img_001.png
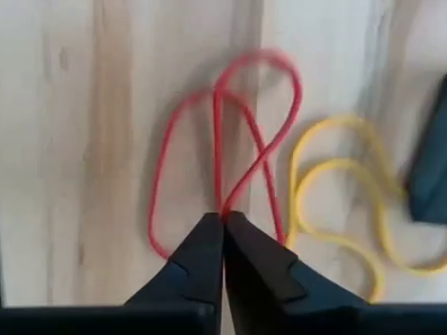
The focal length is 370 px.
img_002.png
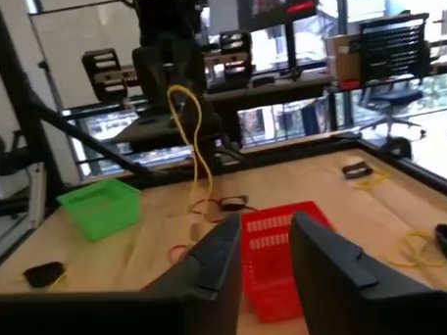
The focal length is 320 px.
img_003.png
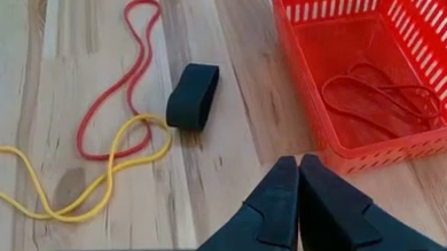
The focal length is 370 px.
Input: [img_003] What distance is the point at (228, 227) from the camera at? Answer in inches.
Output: 2.6 in
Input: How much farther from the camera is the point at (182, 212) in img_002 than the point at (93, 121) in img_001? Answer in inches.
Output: 18.8 in
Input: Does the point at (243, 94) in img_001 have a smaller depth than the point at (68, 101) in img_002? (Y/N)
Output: Y
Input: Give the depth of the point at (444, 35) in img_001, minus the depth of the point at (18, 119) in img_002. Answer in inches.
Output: -21.8 in
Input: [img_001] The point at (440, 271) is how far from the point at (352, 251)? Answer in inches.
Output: 1.5 in
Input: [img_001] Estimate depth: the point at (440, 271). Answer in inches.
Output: 6.1 in
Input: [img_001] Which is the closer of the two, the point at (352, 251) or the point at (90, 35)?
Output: the point at (90, 35)
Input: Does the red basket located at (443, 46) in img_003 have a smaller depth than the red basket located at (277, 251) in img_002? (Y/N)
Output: Y
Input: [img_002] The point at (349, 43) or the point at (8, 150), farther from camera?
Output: the point at (8, 150)
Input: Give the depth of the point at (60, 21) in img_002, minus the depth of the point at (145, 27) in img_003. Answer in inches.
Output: 116.0 in
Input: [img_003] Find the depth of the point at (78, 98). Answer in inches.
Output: 10.3 in
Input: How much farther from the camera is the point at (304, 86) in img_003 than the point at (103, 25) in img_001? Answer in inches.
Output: 3.2 in
